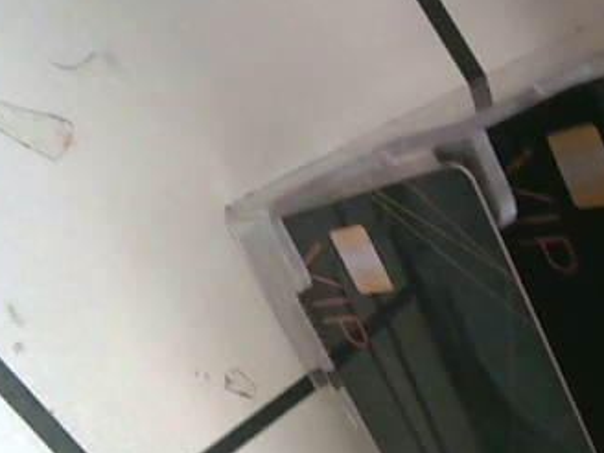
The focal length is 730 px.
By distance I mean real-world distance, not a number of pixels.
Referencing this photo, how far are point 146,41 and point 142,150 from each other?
0.02 meters

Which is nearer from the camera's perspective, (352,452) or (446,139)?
(446,139)

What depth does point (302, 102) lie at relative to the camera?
134mm

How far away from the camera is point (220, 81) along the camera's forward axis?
0.13 meters

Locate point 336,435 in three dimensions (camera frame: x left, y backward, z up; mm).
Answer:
(-7, -140, -41)

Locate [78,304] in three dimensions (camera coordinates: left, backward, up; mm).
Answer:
(38, -132, -14)

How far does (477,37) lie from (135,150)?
0.07m

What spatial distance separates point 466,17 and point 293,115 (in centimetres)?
3.8

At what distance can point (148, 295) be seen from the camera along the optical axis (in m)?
0.13

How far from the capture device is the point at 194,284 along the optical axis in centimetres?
13.4

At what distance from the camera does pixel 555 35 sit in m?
0.14

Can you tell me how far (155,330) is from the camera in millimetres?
134

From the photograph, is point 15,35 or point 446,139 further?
point 15,35

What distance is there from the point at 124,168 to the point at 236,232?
0.02 m

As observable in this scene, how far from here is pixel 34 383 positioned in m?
0.13

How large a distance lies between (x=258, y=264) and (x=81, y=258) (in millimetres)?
30

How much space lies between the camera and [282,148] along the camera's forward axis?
134 mm

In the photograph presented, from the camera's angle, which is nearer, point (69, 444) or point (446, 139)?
point (446, 139)

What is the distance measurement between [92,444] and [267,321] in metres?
0.04

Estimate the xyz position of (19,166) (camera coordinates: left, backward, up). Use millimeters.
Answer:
(46, -129, 10)

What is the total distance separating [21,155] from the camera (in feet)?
0.42
